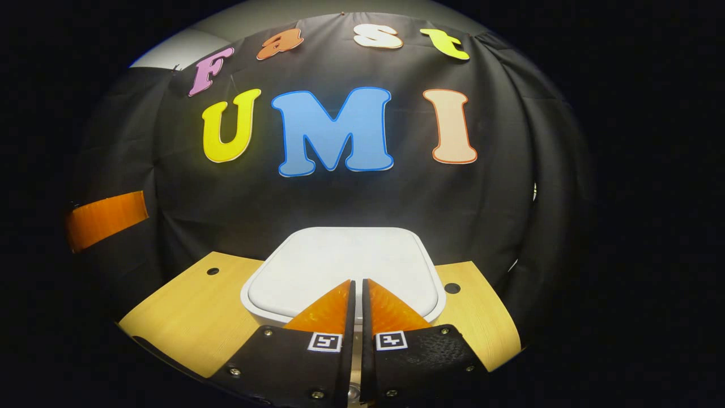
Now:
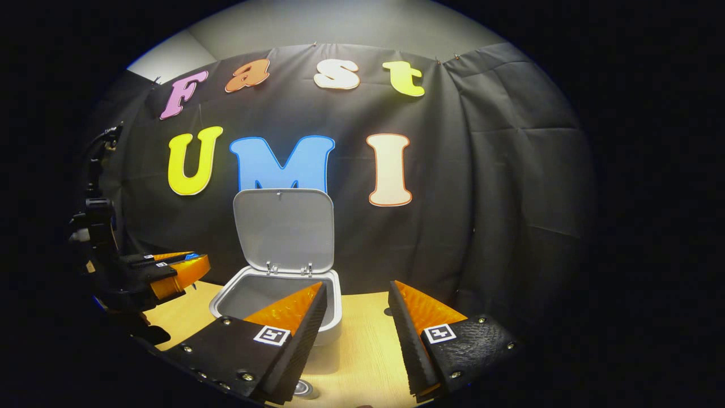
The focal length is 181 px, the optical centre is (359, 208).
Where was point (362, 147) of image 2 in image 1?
[418, 102]
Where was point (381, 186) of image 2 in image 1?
[444, 141]
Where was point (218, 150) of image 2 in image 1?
[257, 110]
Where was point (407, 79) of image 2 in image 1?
[448, 44]
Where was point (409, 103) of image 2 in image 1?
[457, 65]
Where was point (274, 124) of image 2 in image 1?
[319, 80]
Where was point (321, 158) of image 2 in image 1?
[377, 109]
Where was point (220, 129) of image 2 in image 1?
[257, 91]
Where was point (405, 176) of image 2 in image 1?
[468, 133]
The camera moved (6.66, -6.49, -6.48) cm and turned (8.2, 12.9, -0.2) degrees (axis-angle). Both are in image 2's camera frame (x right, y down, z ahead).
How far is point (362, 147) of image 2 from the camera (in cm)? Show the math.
In image 1: (418, 102)
Lens distortion: too large to triangulate
Depth ≈ 57.1 cm
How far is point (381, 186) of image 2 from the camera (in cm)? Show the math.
In image 1: (444, 141)
Lens distortion: too large to triangulate
Depth ≈ 59.9 cm
